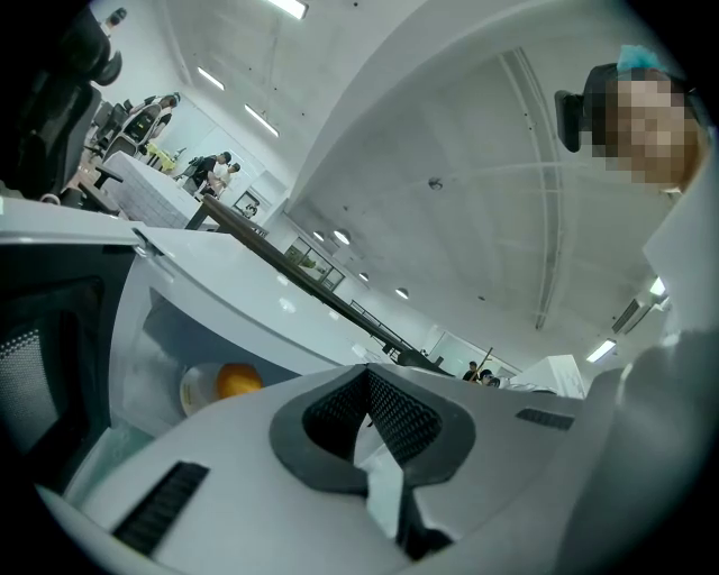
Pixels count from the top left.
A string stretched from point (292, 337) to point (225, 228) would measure 70 cm.
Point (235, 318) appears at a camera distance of 10 cm.
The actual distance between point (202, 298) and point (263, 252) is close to 66 cm.
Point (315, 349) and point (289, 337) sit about 3 cm from each other.
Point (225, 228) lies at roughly 56 cm from the camera.
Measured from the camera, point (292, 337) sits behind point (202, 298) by 4 cm.
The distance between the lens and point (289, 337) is 13 cm.
